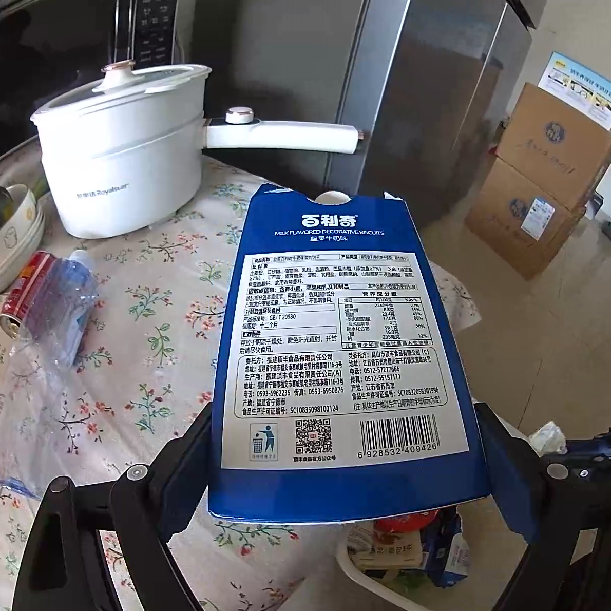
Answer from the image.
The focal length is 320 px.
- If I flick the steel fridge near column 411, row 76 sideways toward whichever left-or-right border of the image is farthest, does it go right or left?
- Left.
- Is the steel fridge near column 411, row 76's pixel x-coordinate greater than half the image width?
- Yes.
